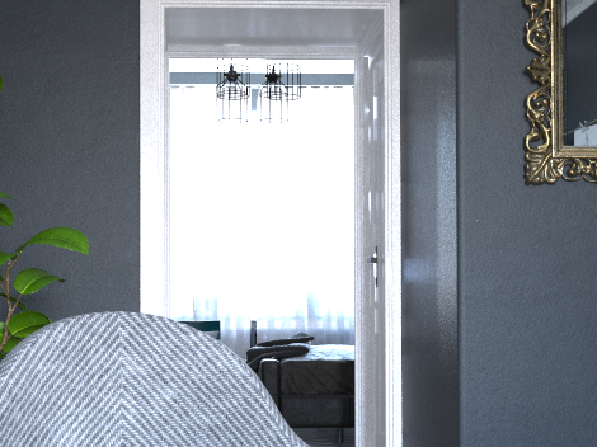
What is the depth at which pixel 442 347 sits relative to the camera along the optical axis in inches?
161

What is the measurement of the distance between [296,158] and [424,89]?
5122 mm

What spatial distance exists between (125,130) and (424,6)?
1397 mm

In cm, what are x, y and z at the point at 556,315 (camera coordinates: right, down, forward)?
(88, 32, 387)

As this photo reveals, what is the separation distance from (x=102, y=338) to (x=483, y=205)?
7.53 feet

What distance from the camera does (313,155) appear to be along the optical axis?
9623 mm

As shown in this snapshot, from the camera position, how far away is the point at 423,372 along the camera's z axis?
4.43 meters

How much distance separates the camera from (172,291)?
9.38 m

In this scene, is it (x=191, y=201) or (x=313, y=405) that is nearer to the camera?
(x=313, y=405)

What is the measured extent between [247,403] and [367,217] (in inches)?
164

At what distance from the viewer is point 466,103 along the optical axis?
12.8 feet

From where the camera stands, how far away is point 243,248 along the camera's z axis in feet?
31.1

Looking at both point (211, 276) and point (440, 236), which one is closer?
point (440, 236)

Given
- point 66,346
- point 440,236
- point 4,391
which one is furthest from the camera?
point 440,236

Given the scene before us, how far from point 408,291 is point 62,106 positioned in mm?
1700

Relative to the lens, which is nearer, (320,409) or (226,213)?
(320,409)

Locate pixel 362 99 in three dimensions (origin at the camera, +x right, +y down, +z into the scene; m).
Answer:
(0.33, -0.64, 5.97)

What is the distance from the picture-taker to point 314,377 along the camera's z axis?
6748mm

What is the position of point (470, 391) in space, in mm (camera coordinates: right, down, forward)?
(583, 572, 3822)

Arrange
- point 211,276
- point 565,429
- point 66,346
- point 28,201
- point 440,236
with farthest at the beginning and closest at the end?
point 211,276, point 28,201, point 440,236, point 565,429, point 66,346

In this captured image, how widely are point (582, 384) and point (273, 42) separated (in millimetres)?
2735

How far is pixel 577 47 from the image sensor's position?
393 cm

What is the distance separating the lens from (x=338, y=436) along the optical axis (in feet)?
22.9
